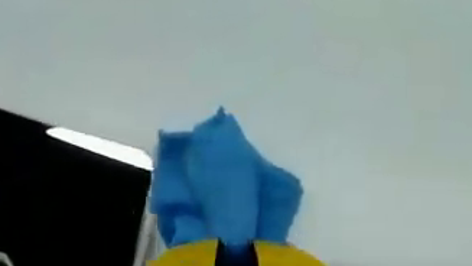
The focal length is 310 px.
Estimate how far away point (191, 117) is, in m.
0.184
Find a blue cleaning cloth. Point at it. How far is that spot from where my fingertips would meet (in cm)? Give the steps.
Where the fingertips would meet: at (247, 230), depth ≈ 12.8 cm
Blue cleaning cloth: at (218, 188), depth ≈ 11.8 cm
Ahead = object depth - fingertip depth = 11.8 - 12.8 = -1.0 cm
Right of the fingertips ≈ -1.3 cm
Down from the fingertips ≈ -2.2 cm
Total distance = √(ahead² + right² + down²) = √((-1.0)² + (-1.3)² + (-2.2)²) = 2.7 cm
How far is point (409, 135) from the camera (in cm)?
16.0
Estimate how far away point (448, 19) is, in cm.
18.9
